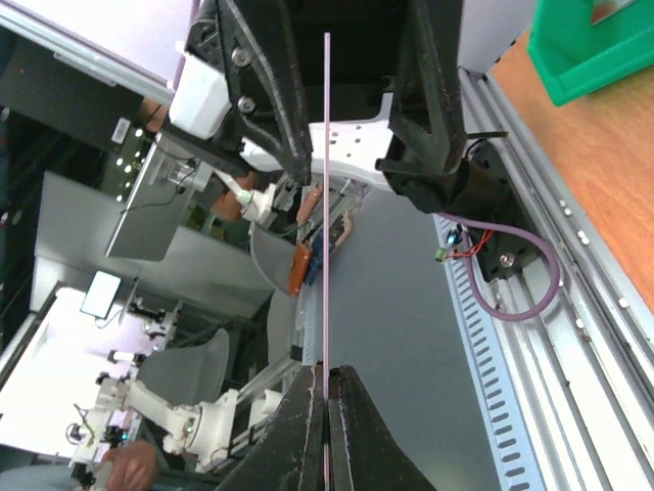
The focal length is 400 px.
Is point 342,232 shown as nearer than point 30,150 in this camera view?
Yes

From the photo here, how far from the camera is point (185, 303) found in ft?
11.298

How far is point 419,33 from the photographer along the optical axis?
14.6 centimetres

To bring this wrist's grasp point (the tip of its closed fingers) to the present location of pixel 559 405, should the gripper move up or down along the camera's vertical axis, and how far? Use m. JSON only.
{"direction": "down", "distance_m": 0.096}

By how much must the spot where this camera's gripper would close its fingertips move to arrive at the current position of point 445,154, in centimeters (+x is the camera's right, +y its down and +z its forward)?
(4.0, -6.3, 3.9)

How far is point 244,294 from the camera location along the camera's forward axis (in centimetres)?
342.0

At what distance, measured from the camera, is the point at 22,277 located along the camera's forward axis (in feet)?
12.711

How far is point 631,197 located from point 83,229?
3.520 m

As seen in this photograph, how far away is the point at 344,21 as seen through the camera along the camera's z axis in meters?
0.163

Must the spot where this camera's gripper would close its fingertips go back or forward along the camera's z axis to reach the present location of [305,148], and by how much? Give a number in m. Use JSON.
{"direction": "forward", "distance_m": 0.032}

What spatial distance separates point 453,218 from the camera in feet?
1.465

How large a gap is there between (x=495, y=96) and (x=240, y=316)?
325.5cm

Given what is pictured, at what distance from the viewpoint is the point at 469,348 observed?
16.51 inches

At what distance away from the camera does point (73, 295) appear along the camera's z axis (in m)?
3.216

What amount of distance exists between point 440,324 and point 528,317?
0.121m

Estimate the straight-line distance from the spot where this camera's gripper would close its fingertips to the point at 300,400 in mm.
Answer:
22

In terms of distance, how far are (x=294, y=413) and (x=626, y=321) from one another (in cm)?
33.3

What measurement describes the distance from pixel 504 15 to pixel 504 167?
0.292 m

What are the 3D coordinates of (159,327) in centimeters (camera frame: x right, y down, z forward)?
(-130.0, 67.5, 317.0)

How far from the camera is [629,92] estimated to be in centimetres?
37.1

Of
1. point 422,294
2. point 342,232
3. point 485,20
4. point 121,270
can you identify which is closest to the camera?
point 422,294

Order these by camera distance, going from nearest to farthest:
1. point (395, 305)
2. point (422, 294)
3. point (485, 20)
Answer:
1. point (422, 294)
2. point (395, 305)
3. point (485, 20)

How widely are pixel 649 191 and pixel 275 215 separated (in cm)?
118.5

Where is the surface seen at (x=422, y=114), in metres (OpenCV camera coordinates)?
(0.043, -0.057, 0.177)

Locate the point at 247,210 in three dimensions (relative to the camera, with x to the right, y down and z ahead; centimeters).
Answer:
(-27.0, -11.5, 142.9)

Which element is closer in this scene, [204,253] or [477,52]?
[477,52]

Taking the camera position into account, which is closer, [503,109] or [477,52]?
[503,109]
